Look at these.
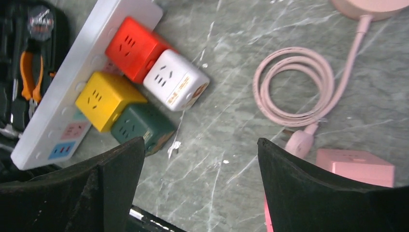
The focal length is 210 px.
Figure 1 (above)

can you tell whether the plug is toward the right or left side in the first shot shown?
left
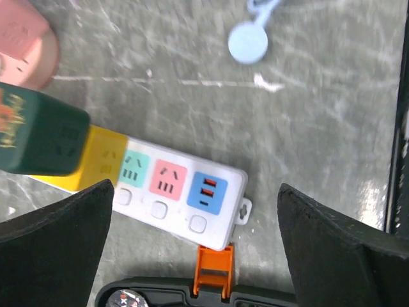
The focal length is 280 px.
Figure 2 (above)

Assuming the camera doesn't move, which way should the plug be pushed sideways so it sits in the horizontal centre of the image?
right
